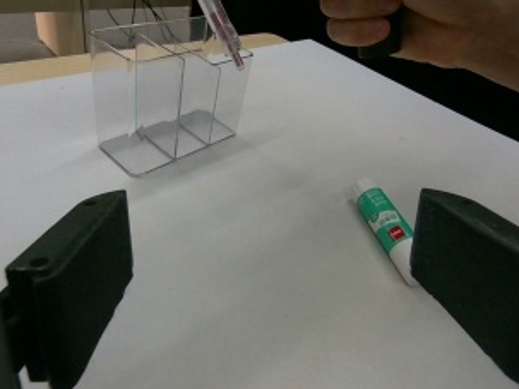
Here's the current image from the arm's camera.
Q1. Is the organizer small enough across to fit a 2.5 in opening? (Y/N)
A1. N.

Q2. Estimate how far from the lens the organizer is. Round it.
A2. 11 in from the camera.

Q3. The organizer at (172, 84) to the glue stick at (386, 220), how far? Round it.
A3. Approximately 8 in.

